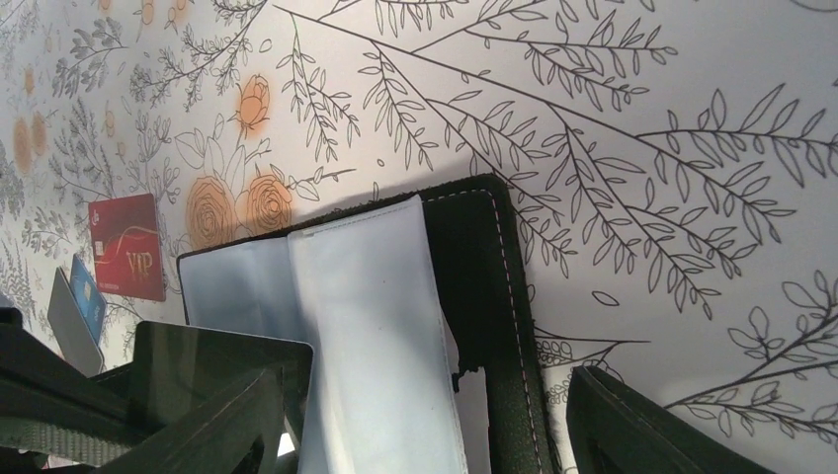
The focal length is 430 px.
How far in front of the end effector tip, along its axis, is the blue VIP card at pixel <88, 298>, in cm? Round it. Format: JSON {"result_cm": 15}
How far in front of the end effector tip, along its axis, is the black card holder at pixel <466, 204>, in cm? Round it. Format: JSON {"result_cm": 3}
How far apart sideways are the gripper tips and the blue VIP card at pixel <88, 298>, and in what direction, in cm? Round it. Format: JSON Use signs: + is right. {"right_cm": -22}
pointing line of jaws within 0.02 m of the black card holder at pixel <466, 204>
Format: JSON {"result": false}
